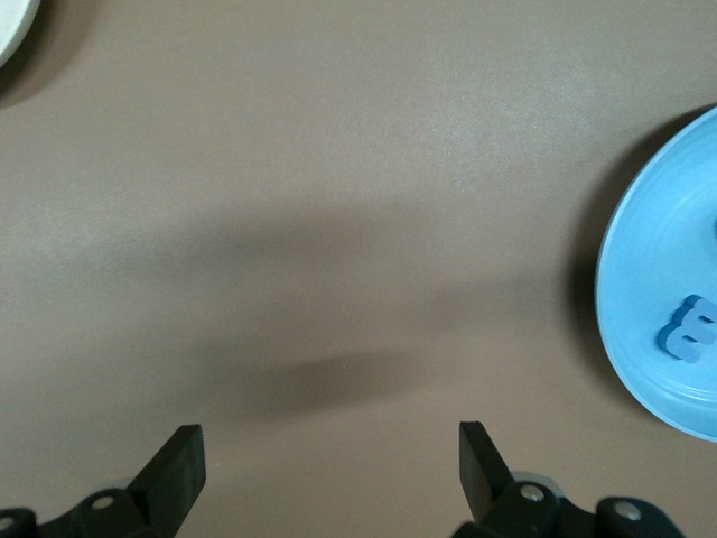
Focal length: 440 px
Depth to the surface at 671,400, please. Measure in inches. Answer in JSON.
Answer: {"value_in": 9.9}
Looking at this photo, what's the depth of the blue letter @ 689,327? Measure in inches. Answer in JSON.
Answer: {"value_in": 9.7}
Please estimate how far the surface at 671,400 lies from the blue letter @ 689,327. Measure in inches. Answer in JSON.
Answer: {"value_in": 1.7}
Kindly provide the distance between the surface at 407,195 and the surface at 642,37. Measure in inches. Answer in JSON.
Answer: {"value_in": 5.9}
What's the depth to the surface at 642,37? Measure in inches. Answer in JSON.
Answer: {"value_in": 9.0}
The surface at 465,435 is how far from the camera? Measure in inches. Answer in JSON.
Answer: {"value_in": 5.4}
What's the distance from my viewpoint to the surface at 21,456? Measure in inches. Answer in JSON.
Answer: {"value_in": 11.2}
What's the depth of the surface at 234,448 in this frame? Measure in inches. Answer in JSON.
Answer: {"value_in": 11.1}
